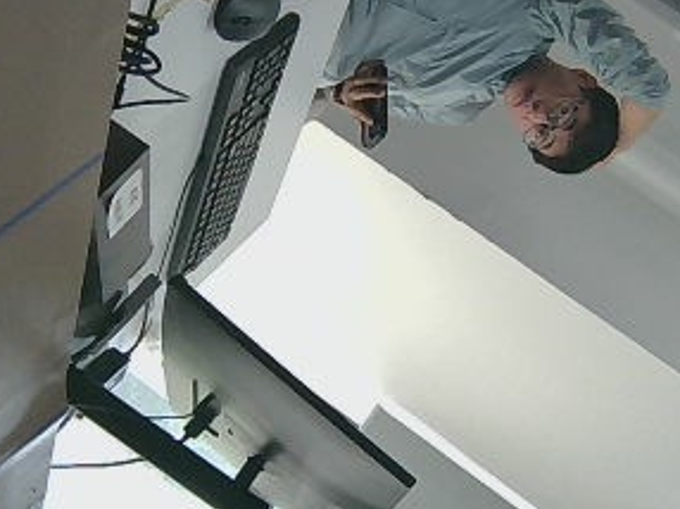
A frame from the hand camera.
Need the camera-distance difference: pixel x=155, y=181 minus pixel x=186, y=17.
By about 0.21 m.

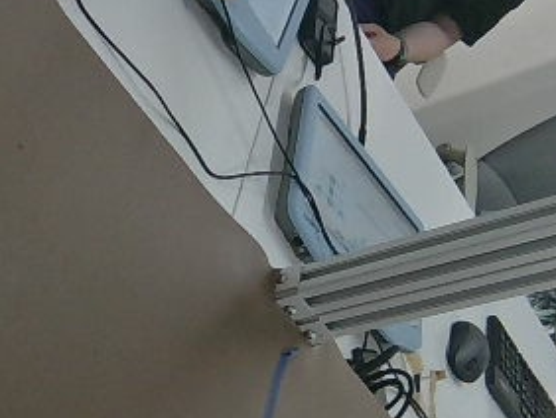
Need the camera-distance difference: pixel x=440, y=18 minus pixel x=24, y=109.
By about 1.49 m.

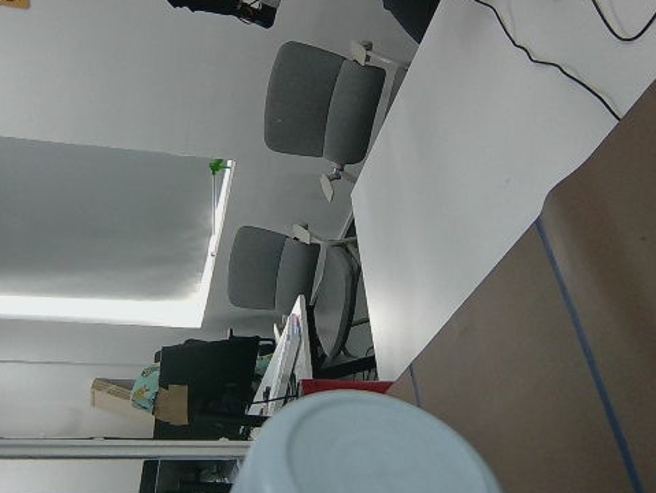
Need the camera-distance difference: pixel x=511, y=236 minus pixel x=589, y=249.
By about 0.33 m.

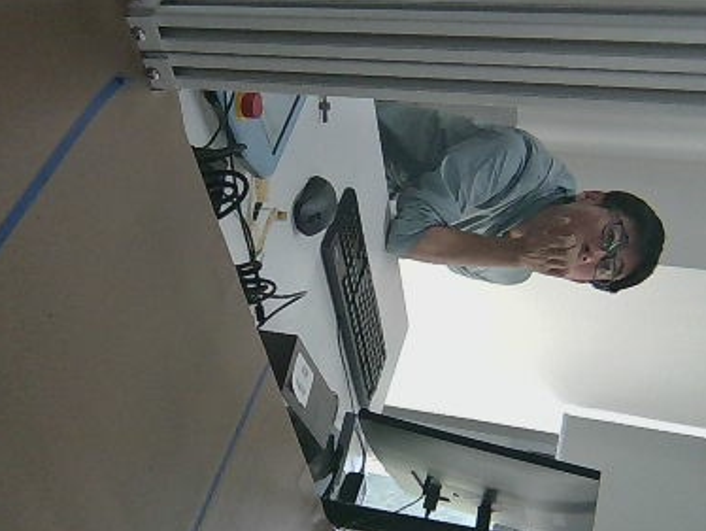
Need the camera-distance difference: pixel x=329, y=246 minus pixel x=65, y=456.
By about 0.76 m.

